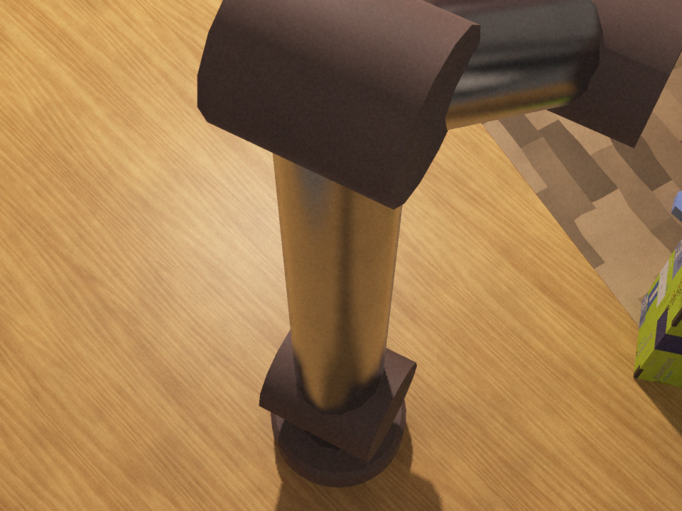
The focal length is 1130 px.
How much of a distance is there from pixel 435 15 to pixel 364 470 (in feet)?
1.637

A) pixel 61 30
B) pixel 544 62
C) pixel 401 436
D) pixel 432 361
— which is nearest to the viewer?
pixel 544 62

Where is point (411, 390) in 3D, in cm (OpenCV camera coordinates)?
(5.7, 11.0, 92.0)

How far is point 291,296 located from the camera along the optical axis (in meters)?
0.632

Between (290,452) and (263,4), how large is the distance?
0.501 metres

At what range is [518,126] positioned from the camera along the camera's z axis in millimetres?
1024

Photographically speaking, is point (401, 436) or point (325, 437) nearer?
point (325, 437)

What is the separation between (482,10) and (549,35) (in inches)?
1.43

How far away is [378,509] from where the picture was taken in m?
0.880

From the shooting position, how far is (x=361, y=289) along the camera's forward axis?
588 millimetres

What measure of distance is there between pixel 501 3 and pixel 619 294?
0.522m

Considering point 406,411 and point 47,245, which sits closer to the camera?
point 406,411

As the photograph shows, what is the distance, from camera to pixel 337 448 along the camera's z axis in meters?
0.859

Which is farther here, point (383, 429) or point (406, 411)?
point (406, 411)

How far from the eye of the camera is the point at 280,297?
0.955m

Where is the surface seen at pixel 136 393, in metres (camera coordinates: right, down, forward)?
(-0.166, 0.112, 0.919)

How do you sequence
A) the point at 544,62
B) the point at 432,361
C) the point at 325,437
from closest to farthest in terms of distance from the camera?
the point at 544,62
the point at 325,437
the point at 432,361

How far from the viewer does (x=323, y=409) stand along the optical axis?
2.544 feet

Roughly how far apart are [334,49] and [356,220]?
0.112 m

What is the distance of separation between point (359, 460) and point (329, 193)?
415mm

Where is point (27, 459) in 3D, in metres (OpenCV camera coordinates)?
(-0.248, 0.161, 0.896)

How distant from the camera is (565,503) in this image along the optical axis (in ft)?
2.895

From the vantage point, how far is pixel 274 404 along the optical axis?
0.802 metres
